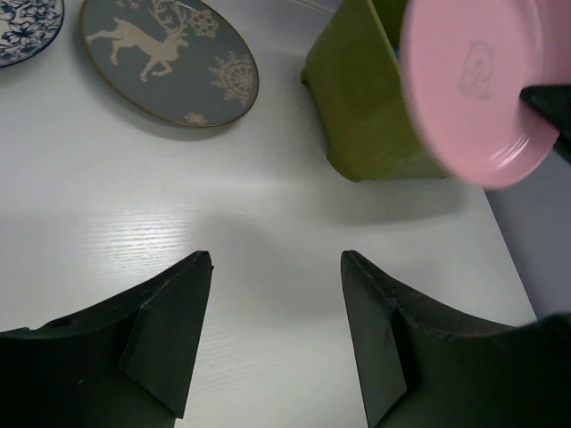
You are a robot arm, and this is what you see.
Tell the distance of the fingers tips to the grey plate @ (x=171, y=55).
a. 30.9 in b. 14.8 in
b
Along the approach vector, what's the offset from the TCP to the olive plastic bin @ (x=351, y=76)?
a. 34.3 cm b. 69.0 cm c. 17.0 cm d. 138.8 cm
a
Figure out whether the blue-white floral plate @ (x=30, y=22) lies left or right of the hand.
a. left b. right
a
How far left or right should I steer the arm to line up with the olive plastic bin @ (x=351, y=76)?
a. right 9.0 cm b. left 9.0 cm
a
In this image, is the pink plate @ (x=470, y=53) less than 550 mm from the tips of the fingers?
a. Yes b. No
a
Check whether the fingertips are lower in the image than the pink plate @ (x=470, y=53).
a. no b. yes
b
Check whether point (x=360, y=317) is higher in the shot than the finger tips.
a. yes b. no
b
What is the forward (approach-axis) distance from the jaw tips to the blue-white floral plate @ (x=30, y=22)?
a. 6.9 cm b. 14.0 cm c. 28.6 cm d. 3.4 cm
c
